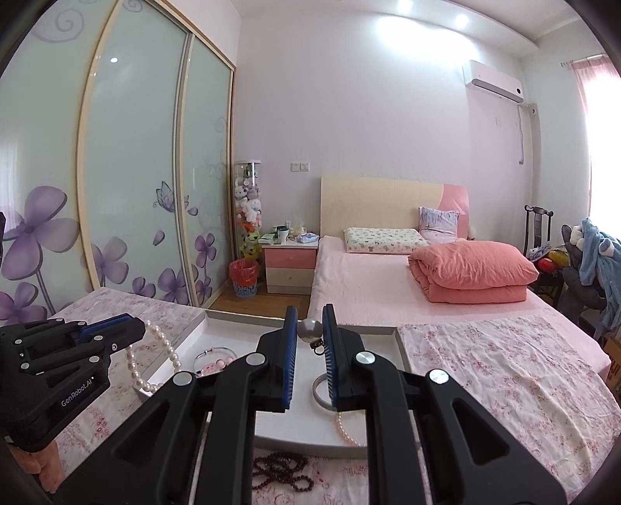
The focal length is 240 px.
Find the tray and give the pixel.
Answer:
(217, 315)

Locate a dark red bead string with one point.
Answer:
(283, 474)

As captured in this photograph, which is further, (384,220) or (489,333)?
(384,220)

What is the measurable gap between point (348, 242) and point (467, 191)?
4.801 feet

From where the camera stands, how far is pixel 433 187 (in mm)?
2022

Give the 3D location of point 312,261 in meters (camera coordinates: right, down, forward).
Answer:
(0.018, 0.078, 2.004)

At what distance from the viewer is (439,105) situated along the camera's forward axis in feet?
6.038

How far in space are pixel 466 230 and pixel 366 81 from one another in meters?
1.763

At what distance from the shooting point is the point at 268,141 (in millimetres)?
2123

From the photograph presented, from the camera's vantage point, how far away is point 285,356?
8.3 centimetres

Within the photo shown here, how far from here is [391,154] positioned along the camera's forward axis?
80.84 inches

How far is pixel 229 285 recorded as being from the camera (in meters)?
2.256

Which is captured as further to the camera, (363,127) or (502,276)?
(363,127)

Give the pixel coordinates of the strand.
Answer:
(165, 346)

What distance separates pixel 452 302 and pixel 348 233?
3.613 feet

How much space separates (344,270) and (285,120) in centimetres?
156.3

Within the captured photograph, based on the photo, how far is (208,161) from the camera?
1.773 meters

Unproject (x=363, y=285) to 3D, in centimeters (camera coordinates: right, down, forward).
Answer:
(28.8, 18.0, 127.8)

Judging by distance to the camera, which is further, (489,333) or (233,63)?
(233,63)

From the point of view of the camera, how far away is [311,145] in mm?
2104
